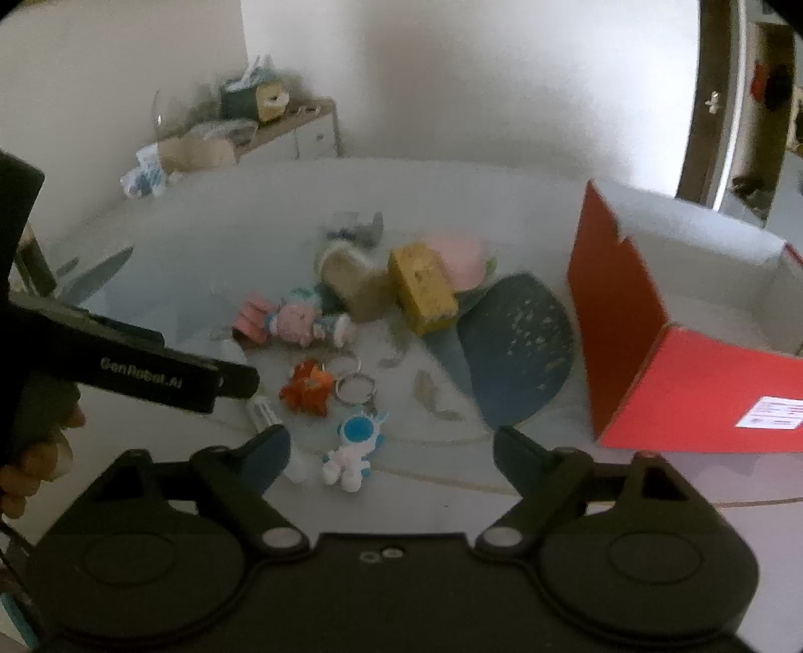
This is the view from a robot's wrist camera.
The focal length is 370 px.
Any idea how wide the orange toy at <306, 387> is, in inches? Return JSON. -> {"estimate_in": 1.2}
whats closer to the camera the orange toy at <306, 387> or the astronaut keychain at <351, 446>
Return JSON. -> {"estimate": "astronaut keychain"}
